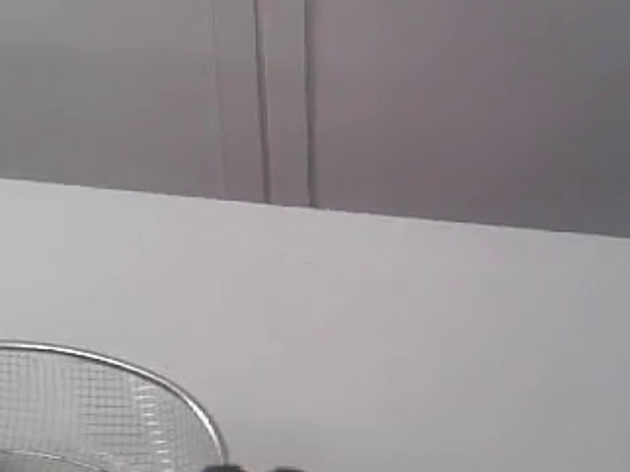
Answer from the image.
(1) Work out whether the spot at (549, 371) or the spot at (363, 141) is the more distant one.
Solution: The spot at (363, 141), it's more distant.
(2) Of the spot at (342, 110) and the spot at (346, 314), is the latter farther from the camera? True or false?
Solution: False.
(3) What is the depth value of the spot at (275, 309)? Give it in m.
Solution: It's about 0.75 m away.
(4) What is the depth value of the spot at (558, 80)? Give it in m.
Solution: That's 1.23 m.
